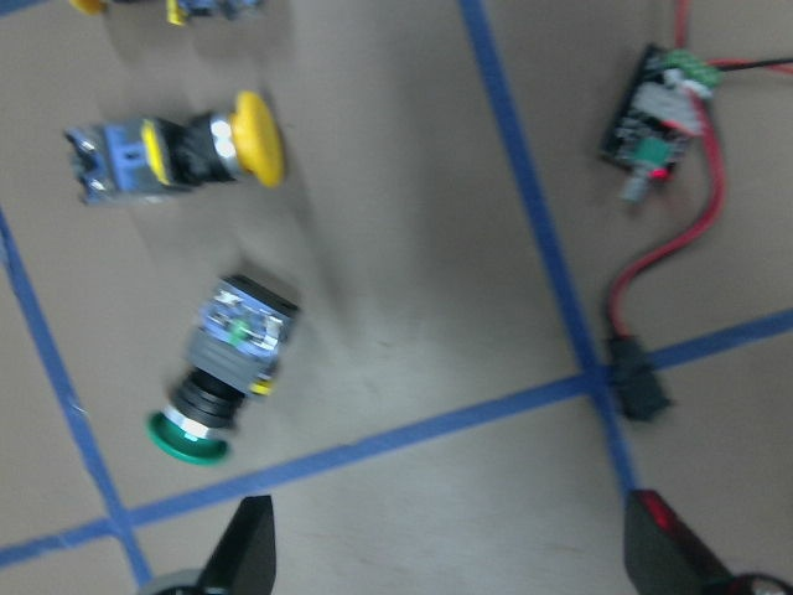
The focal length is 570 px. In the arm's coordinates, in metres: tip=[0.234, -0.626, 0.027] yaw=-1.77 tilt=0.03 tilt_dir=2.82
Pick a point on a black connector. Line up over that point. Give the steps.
Black connector: pixel (635, 381)
Spot straight below the gripper: (427, 382)
Gap right in the image ≈ 0.097 m
Gap up in the image ≈ 0.002 m
Image right, in the arm's axes = (cos(yaw), sin(yaw)) = (cos(-1.77), sin(-1.77)) = (-0.198, -0.980)
Image up, in the arm's axes = (-sin(yaw), cos(yaw)) = (0.980, -0.198)
Move = gap right · image right + gap up · image up = 0.097 · (-0.198, -0.980) + 0.002 · (0.980, -0.198) = (-0.017, -0.095) m
New position = tip + move = (0.234, -0.626) + (-0.017, -0.095) = (0.217, -0.721) m
Distance to move = √((-0.017)² + (-0.095)²) = 0.097 m
Lined up before the move (within 0.02 m)? 0.097 ≥ 0.02, so no
